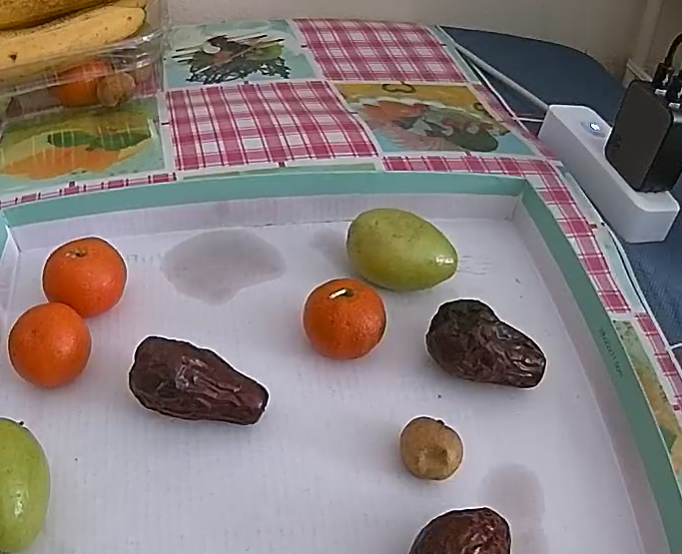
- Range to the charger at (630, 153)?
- 0.345 m
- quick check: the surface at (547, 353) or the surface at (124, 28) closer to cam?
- The surface at (547, 353)
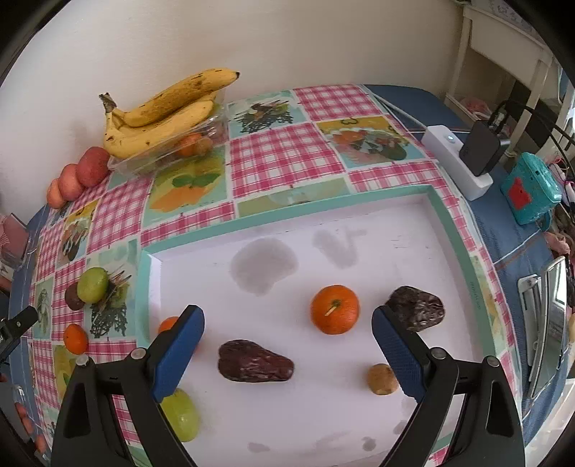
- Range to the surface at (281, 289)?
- 0.169 m
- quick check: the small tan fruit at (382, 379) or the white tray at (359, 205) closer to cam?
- The small tan fruit
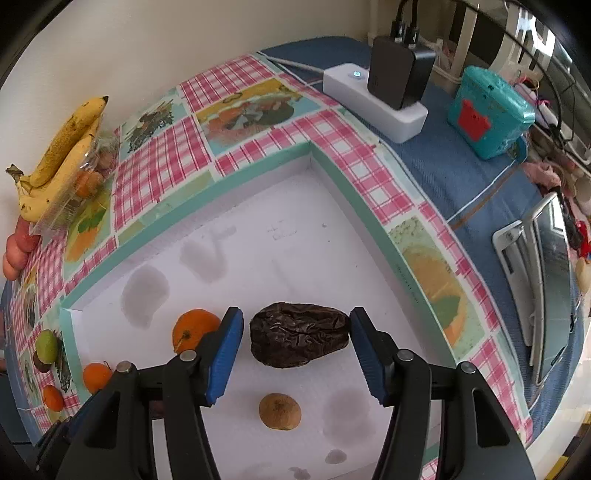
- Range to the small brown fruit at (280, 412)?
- 0.099 m
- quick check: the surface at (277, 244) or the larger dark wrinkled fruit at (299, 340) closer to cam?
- The larger dark wrinkled fruit at (299, 340)
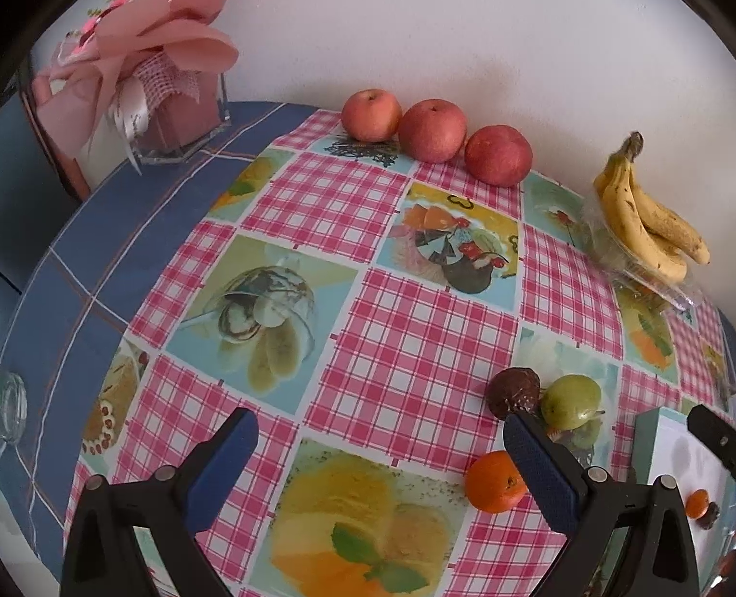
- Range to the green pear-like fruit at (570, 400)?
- 0.138 m
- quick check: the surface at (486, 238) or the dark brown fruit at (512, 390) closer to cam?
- The dark brown fruit at (512, 390)
